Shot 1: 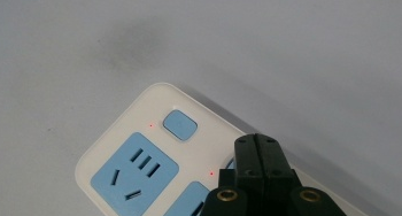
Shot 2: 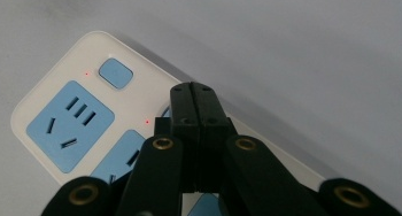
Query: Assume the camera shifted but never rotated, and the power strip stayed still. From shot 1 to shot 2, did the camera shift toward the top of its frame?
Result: no
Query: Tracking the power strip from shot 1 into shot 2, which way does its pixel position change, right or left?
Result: left
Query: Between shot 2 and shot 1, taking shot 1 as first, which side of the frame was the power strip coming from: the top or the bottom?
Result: the bottom
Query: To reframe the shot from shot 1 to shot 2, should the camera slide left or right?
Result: right
